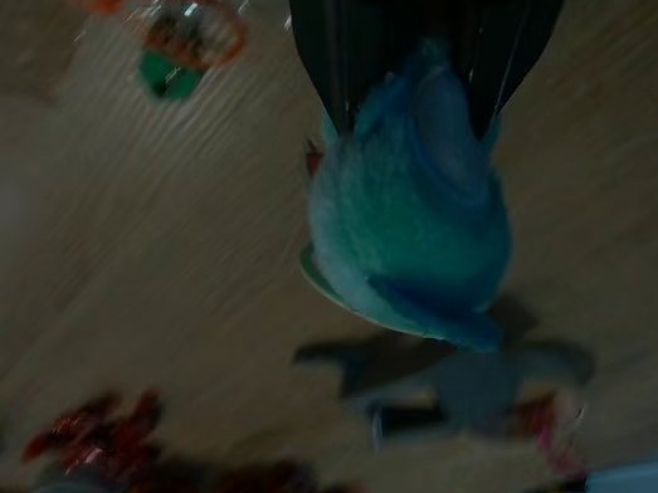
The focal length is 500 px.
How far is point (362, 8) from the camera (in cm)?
6.6
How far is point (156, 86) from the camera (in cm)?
21.2
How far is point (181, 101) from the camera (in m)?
0.22
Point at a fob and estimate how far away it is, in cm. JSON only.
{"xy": [410, 214], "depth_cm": 7.0}
